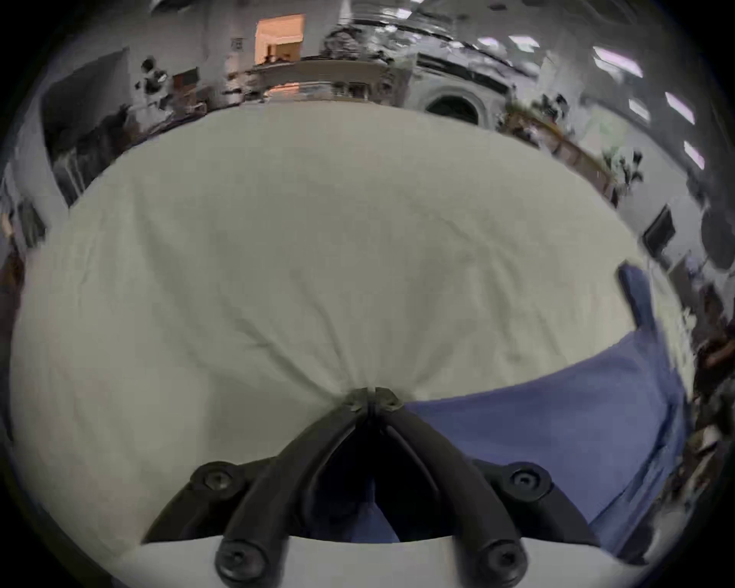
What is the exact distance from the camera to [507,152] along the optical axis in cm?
44.1

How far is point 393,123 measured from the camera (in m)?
0.368

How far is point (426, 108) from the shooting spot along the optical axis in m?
0.893

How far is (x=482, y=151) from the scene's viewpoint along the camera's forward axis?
0.367 m

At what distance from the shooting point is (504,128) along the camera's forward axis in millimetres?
976

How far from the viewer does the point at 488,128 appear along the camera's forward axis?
94.2 centimetres

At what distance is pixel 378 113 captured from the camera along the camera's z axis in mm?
420
